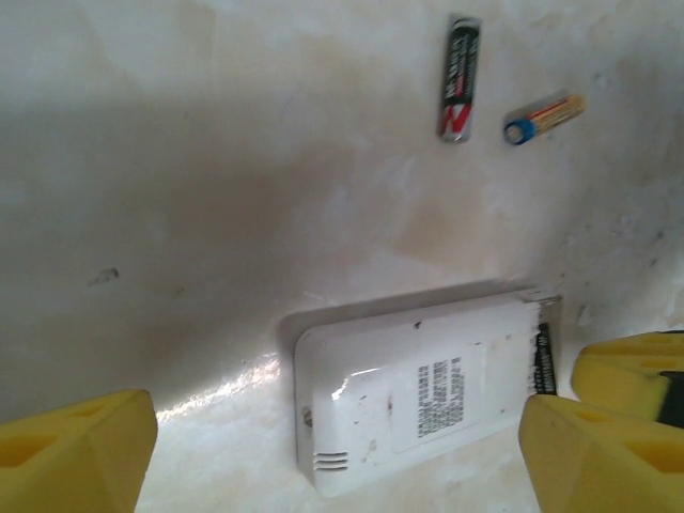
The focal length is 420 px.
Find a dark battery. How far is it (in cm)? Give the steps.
Position in the image: (464, 29)
Opposite edges: (444, 77), (474, 80)
Apparent size = sqrt((474 - 444)^2 + (80 - 77)^2) = 30 px
Physical size: about 1.1 cm
Distance = focal length * physical size / apparent size = 420 * 1.1 / 30 = 15.4 cm
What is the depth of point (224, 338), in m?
0.124
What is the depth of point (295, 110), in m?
0.128
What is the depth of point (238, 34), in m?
0.117
